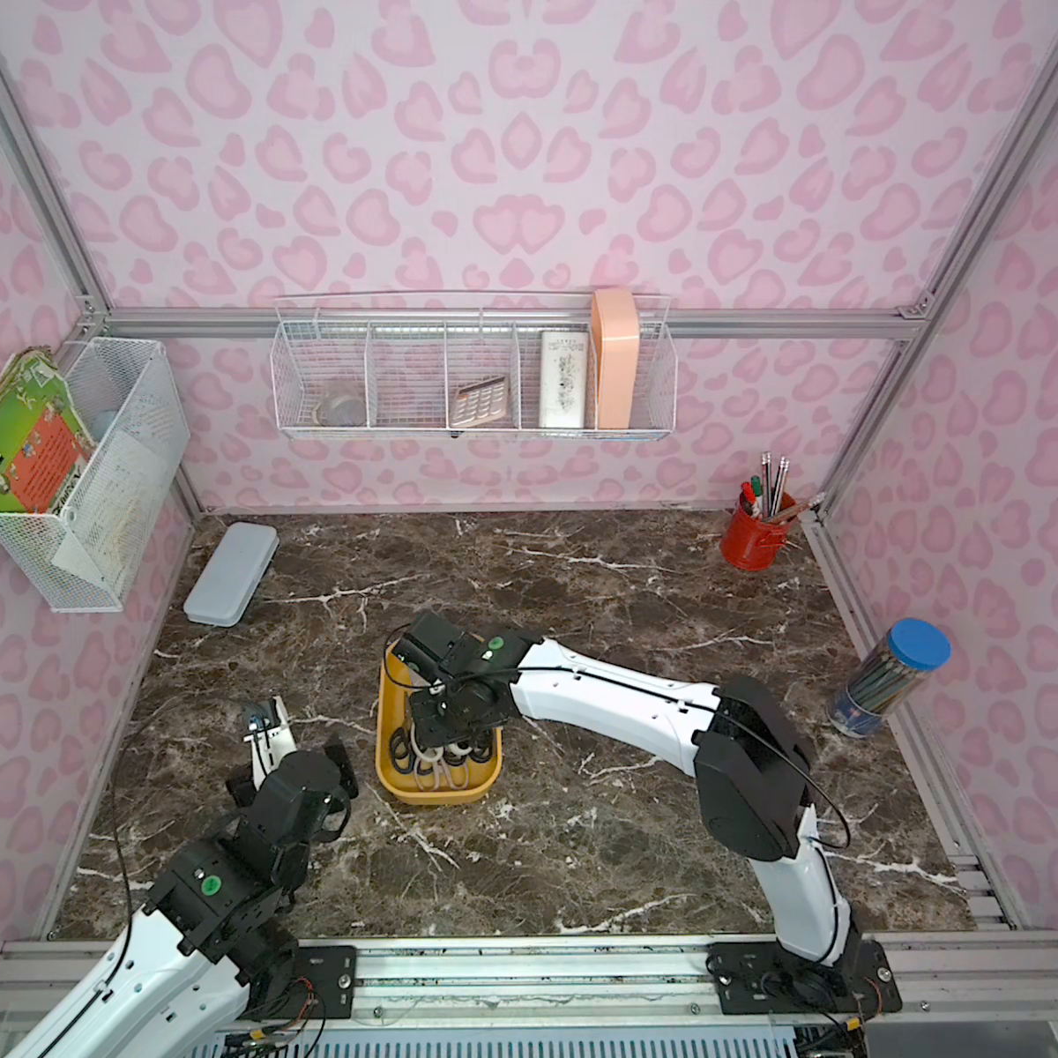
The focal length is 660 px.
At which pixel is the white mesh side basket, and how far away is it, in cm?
(63, 456), 79.5 cm
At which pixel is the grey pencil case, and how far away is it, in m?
(235, 565), 1.133 m
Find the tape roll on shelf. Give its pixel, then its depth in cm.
(337, 410), 94.6 cm
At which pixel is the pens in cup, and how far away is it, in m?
(762, 496), 1.105 m
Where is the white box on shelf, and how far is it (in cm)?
(562, 354), 93.5 cm
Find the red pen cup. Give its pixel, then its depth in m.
(750, 544), 1.132 m
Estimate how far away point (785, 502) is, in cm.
109.2
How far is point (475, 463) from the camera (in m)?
1.199
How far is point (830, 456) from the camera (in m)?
1.185
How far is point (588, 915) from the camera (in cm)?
79.9
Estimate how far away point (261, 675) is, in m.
1.019
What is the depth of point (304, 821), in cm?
58.7
